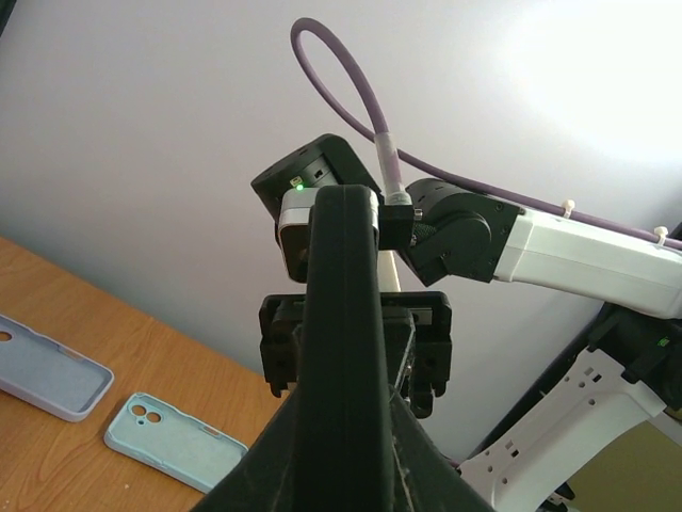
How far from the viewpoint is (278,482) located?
5.5 centimetres

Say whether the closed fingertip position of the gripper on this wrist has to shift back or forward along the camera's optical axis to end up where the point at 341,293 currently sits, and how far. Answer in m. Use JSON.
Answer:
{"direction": "back", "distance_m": 0.021}

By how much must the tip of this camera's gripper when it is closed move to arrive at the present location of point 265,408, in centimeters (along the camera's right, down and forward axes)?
(-10.4, 18.2, 50.3)

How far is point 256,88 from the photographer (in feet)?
1.906

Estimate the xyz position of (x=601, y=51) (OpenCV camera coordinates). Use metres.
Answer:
(0.377, -0.293, 0.589)

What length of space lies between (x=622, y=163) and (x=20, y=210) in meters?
0.917

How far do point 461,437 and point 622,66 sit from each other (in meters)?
0.668

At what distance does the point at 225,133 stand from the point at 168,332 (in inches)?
11.79

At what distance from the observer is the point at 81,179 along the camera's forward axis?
602 mm

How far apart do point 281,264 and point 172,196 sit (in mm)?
191

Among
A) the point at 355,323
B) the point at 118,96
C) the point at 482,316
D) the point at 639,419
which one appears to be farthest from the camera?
the point at 482,316

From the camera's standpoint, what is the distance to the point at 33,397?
1.259 ft

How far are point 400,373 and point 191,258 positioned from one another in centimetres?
53.2

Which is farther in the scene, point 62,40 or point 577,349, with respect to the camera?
point 577,349

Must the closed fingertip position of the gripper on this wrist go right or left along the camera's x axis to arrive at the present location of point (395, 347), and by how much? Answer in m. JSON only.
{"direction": "right", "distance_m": 0.025}

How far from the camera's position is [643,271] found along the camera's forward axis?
0.317 m

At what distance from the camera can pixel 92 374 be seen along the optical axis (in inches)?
17.74

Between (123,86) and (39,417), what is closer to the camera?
(39,417)

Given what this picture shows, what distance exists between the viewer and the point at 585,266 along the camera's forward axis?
311 mm

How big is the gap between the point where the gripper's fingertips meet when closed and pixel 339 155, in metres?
0.193

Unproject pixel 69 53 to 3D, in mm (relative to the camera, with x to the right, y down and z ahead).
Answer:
(-361, -274, 555)

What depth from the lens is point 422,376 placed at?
229mm

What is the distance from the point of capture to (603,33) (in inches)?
22.92

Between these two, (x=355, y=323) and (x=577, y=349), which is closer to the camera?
(x=355, y=323)

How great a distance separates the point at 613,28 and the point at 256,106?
515 mm

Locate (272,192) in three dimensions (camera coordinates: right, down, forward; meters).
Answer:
(-0.041, -0.040, 0.261)

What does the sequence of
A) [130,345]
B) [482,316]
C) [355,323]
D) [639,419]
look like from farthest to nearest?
[482,316], [130,345], [639,419], [355,323]
